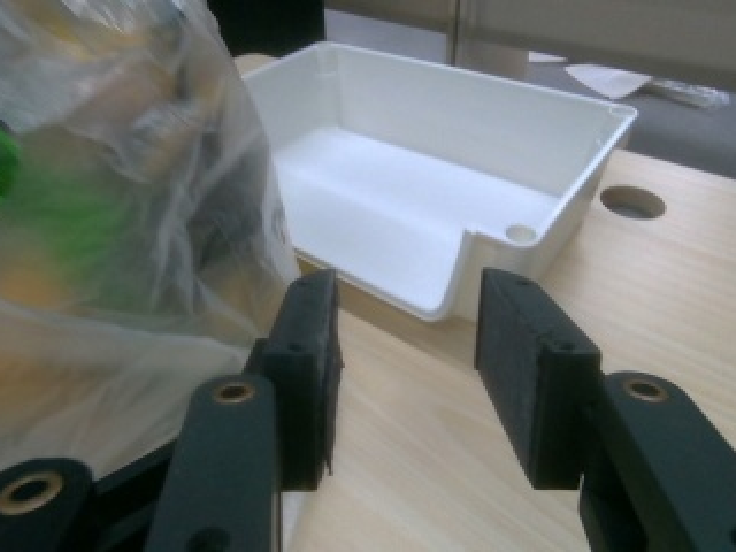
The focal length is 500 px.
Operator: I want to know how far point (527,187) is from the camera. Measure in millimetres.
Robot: Looks like 426 mm.
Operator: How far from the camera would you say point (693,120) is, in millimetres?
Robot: Approximately 1872 mm.
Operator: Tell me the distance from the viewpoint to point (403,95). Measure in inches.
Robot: Depth: 17.8 in.
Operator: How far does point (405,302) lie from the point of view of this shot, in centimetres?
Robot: Close to 29.5 cm.
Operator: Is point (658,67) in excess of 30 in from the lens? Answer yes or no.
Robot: yes
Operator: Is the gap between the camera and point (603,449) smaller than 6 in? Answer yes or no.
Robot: yes
